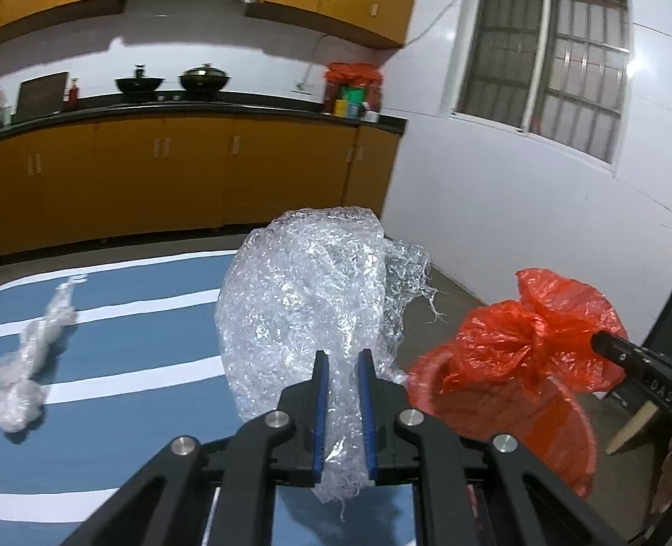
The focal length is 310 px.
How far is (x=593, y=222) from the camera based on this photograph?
1.012 m

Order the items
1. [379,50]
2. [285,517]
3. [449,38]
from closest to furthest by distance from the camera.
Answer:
[285,517]
[449,38]
[379,50]

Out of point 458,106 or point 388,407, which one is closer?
point 388,407

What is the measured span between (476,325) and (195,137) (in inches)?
63.30

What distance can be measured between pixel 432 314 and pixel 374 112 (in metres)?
1.522

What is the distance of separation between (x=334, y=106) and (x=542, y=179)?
1.542m

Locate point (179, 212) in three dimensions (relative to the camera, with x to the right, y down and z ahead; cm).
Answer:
(-87.3, -34.3, 152.4)

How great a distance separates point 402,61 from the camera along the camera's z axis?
73.43 inches

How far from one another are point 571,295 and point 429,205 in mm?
1801

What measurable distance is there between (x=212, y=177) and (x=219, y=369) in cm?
149.1

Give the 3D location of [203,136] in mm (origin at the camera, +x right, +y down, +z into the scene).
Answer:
(-695, -721, 1392)

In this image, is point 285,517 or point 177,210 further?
point 177,210

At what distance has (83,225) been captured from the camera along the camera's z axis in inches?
48.29

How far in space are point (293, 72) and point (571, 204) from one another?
2002mm

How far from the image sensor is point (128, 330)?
31.1 cm

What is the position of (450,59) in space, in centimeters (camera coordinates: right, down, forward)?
(72.4, -140.0, 152.8)

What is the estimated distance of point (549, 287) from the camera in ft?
0.697

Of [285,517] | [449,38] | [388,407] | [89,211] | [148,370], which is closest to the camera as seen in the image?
[388,407]

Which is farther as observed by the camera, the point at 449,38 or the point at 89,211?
the point at 449,38

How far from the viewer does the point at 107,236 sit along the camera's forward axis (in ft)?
4.410

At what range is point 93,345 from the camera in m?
0.272

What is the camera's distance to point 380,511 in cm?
19.0

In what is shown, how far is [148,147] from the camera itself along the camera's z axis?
1260mm
